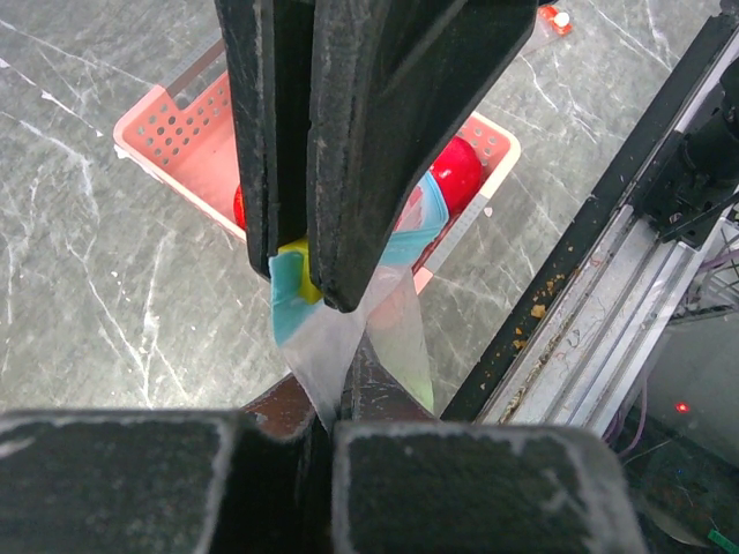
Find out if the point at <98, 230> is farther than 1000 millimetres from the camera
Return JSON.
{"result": false}
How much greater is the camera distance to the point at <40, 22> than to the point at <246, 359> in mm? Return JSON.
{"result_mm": 122}
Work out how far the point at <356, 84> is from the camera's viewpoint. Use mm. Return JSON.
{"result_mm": 63}
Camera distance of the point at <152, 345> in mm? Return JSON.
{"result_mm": 409}
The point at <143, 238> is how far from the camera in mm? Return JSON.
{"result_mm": 442}
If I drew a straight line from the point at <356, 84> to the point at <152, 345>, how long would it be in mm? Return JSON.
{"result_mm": 406}
